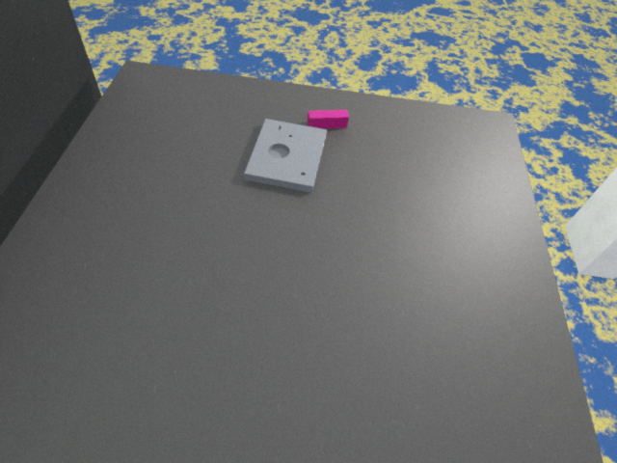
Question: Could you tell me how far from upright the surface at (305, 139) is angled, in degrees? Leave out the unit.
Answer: 90

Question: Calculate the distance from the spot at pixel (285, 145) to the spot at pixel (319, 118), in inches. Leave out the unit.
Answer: 3.9

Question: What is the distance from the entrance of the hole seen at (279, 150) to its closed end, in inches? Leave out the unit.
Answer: 0.5

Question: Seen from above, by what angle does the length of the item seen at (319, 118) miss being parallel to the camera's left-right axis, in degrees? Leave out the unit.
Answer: 8

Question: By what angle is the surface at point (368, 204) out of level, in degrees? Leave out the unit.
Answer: 0

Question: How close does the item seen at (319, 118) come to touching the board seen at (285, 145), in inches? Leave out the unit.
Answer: 0.5

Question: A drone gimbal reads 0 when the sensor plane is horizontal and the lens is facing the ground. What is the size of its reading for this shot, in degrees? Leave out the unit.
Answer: 37

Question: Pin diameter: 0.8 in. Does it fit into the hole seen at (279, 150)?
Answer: Yes.

